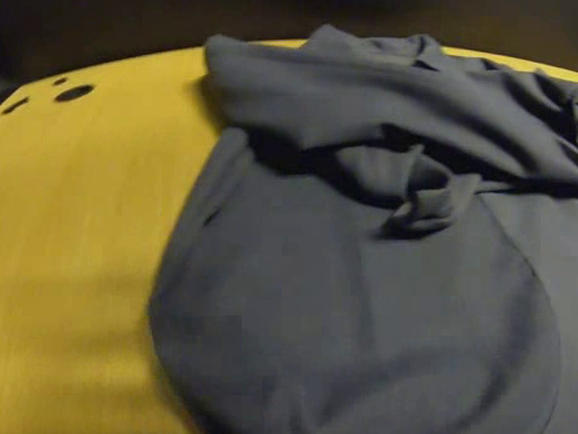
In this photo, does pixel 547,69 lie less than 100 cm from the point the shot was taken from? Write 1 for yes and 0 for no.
1
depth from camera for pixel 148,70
Pixel 148,70 sits about 48.4 cm away.
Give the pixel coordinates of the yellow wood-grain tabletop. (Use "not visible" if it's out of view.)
8,336
